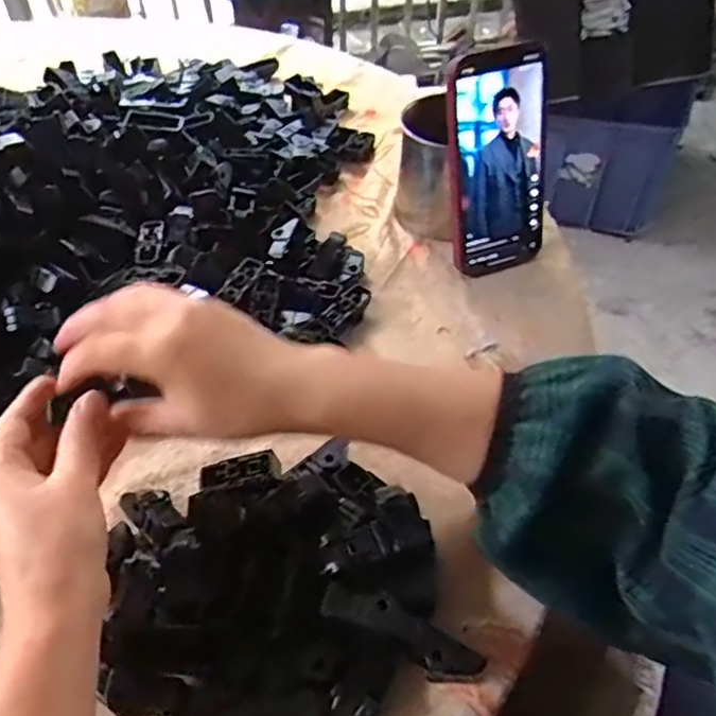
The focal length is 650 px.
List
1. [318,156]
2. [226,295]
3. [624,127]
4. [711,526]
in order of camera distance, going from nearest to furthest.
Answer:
[711,526], [226,295], [318,156], [624,127]

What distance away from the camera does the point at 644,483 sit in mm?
322

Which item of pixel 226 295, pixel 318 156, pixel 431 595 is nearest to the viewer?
pixel 431 595

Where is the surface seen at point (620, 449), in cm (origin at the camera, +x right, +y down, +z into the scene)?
(12.3, 4.4, 32.3)

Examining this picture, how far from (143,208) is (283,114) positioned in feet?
0.81

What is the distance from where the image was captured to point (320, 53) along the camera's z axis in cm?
84.3

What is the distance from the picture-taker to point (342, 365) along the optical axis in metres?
0.33

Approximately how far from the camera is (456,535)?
373 millimetres

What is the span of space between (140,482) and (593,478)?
262mm

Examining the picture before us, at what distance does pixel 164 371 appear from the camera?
29.9cm

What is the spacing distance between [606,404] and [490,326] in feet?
0.60

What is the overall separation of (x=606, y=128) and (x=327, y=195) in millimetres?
1493

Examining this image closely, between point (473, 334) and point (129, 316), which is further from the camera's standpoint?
point (473, 334)

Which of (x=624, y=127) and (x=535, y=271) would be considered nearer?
(x=535, y=271)

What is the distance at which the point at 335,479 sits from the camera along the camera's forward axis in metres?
0.38

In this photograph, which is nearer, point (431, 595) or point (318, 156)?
point (431, 595)

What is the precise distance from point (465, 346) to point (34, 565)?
1.084 feet

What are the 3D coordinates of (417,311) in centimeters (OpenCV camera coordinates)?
(4.4, -3.6, 51.2)

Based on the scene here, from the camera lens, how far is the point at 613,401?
328 millimetres

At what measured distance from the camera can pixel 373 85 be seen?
80.8 centimetres

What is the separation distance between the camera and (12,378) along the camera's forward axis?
0.41 meters

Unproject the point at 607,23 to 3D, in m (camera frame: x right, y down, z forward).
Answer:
(0.591, -0.804, 1.672)

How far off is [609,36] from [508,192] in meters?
1.39
